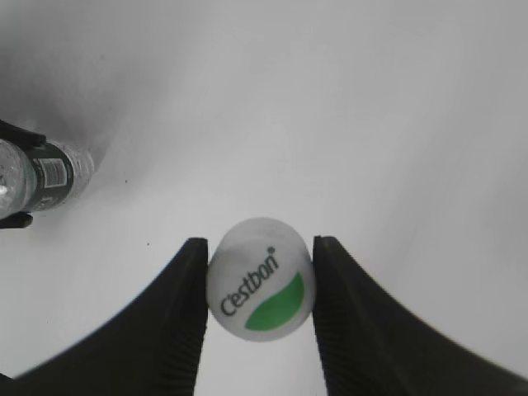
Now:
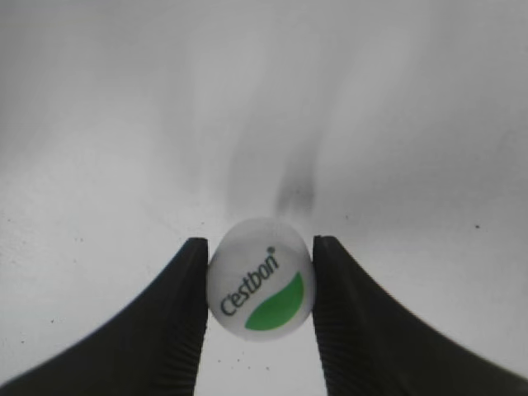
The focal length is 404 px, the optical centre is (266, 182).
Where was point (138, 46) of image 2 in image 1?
[234, 121]
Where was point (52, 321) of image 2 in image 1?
[151, 231]
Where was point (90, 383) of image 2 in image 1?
on the gripper
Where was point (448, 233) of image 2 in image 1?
[334, 215]
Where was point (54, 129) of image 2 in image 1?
[187, 144]
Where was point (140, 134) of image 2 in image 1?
[224, 154]
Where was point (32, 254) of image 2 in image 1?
[155, 196]
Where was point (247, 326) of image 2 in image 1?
moved
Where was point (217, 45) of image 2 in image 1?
[264, 128]
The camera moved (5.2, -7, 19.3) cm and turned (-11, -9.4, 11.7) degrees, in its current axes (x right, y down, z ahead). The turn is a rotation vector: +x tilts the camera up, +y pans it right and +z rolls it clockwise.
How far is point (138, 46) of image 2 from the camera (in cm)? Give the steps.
Same point in image 1: (234, 121)
Lens distortion: small
With the camera's turn undone = (234, 121) rotated by (11, 9.4, -11.7) degrees = (280, 40)
Shift in x = 280 - 138 = 142 px
Pixels from centre = 280 - 266 = 14 px
Depth = (focal length × move right - pixels from centre × move ahead) / shift = (404 × 5.2 - 14 × 19.3) / 142 = (2100.8 - 270.2) / 142 = 1830.6 / 142 = 12.9 cm
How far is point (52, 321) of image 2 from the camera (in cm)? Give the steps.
Same point in image 1: (151, 231)
Lens distortion: small
With the camera's turn undone = (151, 231) rotated by (11, 9.4, -11.7) degrees = (224, 168)
Shift in x = 224 - 52 = 172 px
Pixels from centre = 224 - 266 = -42 px
Depth = (focal length × move right - pixels from centre × move ahead) / shift = (404 × 5.2 - (-42) × 19.3) / 172 = (2100.8 - (-810.6)) / 172 = 2911.4 / 172 = 16.9 cm
